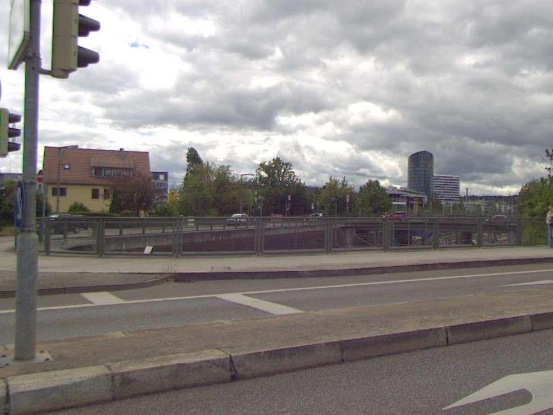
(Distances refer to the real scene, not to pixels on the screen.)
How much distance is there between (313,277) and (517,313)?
20.6 feet

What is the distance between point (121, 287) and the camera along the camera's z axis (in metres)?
10.6

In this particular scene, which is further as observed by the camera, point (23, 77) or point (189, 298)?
point (189, 298)

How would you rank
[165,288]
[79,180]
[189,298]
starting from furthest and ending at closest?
1. [79,180]
2. [165,288]
3. [189,298]

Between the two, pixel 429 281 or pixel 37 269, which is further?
pixel 37 269

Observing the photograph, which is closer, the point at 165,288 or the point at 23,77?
the point at 23,77

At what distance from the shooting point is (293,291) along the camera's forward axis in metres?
10.1

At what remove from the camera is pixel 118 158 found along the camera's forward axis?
254 feet

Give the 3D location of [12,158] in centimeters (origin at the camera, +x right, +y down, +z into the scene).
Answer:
(-212, -38, 448)

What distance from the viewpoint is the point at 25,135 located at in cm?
440

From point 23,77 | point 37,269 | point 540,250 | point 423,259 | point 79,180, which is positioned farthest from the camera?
point 79,180

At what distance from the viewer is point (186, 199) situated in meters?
75.7

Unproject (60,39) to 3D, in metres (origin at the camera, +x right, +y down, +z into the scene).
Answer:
(-1.80, -1.34, 4.63)

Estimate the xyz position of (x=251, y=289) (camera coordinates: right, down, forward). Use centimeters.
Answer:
(-45, 146, 1017)

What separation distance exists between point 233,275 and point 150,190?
5064cm

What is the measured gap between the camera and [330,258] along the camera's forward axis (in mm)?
14815

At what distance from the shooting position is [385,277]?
39.6 feet

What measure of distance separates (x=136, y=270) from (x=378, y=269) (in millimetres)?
6008

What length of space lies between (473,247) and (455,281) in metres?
8.16

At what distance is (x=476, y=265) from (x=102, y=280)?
9.84 metres

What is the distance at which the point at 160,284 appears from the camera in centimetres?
1117

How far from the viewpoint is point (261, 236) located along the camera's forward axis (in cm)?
1593

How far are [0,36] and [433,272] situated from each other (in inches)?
426
